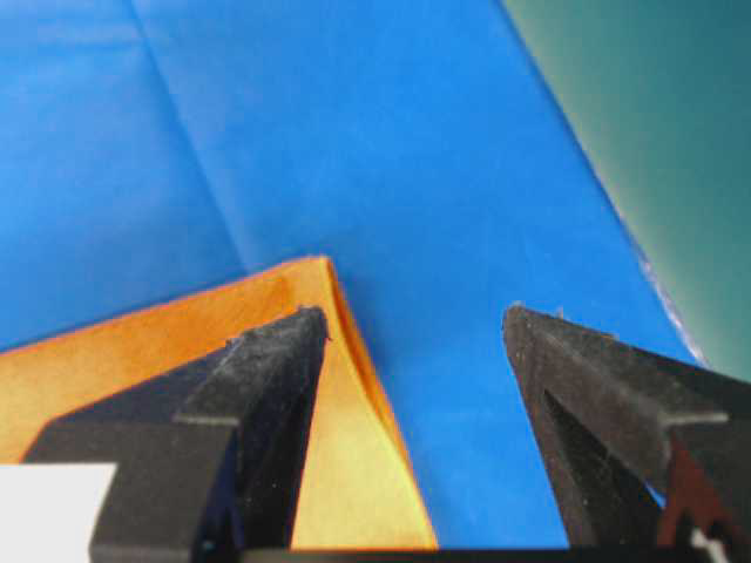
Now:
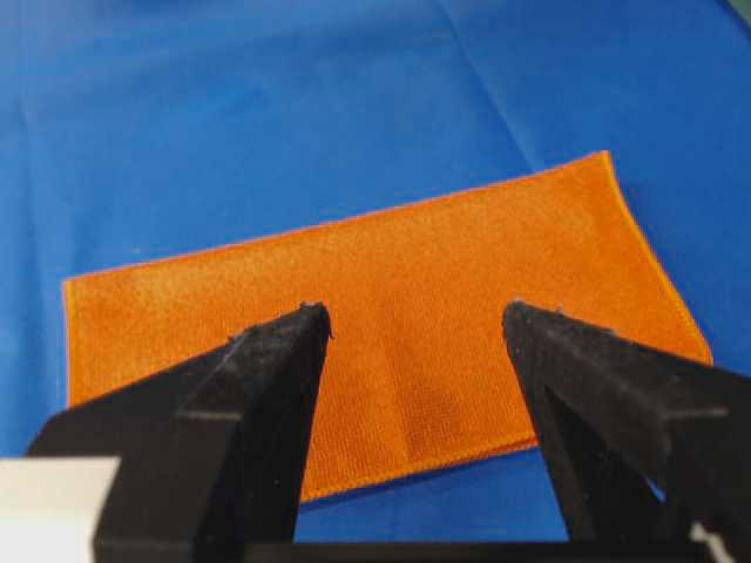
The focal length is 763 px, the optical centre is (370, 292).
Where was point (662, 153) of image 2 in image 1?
[400, 228]
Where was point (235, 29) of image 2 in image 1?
out of view
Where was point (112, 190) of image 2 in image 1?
out of view
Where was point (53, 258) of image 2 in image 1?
out of view
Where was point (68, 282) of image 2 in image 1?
out of view
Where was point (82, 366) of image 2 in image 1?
out of view
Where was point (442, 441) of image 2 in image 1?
out of view
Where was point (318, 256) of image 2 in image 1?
out of view
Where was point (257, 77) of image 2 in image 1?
out of view
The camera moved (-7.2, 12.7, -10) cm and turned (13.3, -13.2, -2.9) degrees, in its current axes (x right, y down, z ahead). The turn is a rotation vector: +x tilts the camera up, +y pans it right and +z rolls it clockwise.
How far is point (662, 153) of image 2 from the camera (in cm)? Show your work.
Same point in image 1: (400, 228)
Lens distortion: small
Without the rotation = (400, 228) rotated by (-13.3, 13.2, 2.9) degrees = (581, 414)
Parallax in y = 414 - 153 = 261 px
Pixels from centre = 414 - 292 = 122 px
Depth = (focal length · move down - pixels from centre · move ahead) / parallax = (763 · 12.7 - 122 · (-10)) / 261 = (9690.1 - (-1220)) / 261 = 10910.1 / 261 = 41.8 cm
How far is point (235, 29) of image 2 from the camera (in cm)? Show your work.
Same point in image 1: out of view, so can't triangulate
Depth ≈ 50.4 cm
